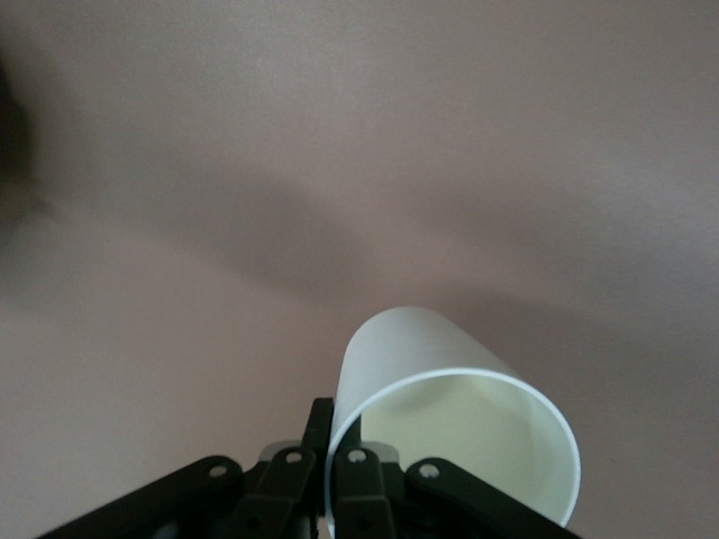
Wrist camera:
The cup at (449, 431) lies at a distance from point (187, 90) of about 26.1cm.
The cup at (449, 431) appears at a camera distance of 20.3cm.
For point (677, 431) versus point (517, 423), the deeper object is point (677, 431).
